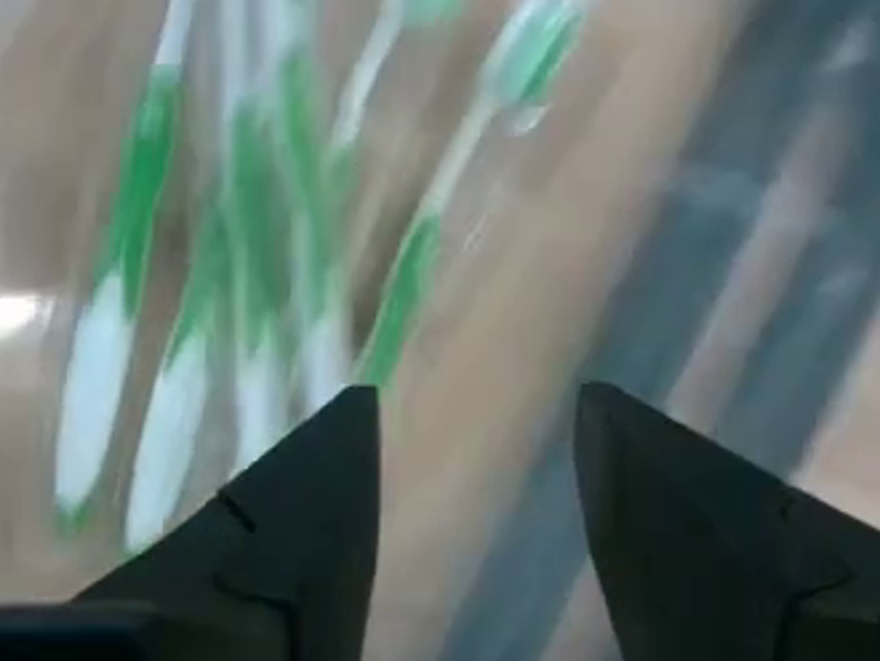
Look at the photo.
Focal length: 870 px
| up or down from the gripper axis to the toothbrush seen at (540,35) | up |
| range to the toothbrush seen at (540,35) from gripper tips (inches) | 6.1 |
